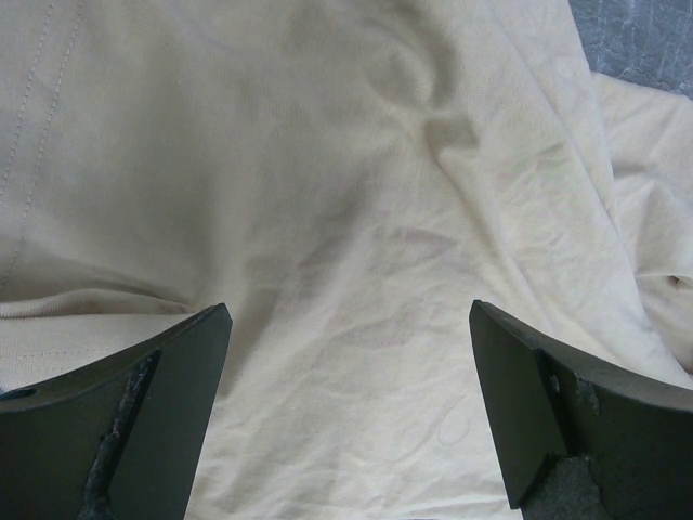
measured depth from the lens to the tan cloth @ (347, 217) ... 18.1 cm
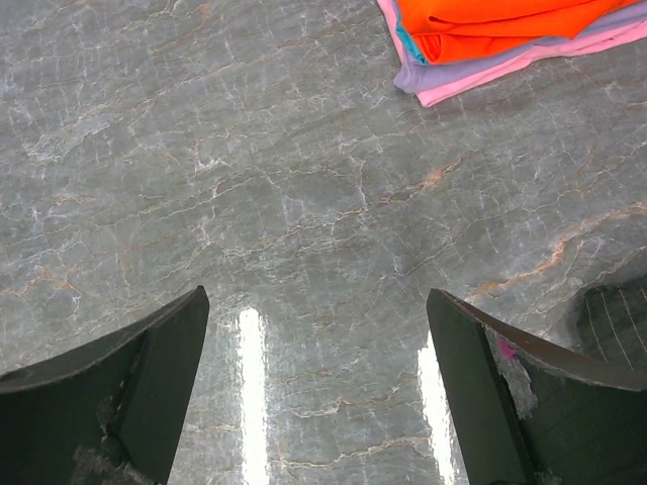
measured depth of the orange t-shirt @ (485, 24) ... 27.3 cm
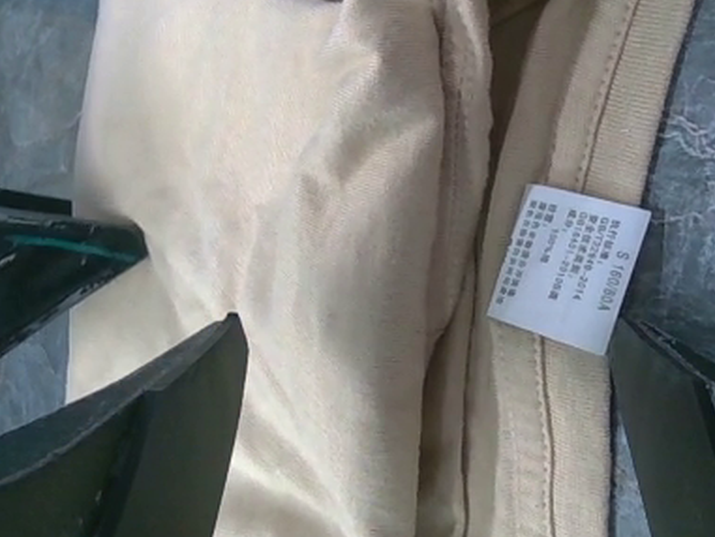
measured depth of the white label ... 15.1 cm
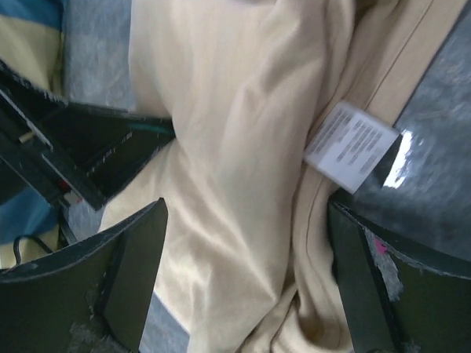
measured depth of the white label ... 13.1 cm
